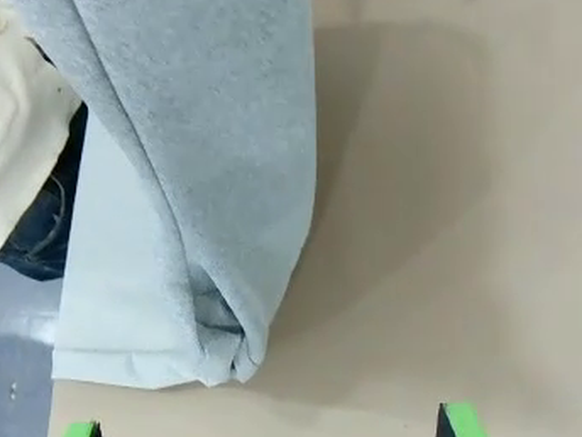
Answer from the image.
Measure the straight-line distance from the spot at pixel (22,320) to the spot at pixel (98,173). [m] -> 1.379 m
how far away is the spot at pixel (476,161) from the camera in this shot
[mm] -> 422 mm
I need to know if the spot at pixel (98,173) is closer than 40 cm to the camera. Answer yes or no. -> no
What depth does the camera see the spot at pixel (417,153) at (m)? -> 0.442 m
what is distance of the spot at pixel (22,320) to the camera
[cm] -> 172.8 cm
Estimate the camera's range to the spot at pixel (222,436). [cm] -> 43.4 cm
